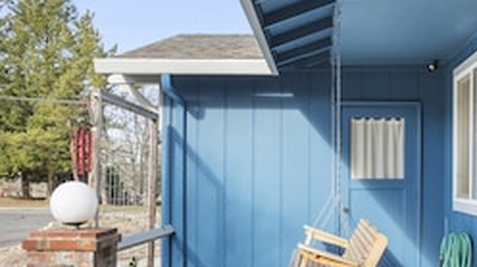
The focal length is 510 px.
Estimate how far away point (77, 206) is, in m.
3.211
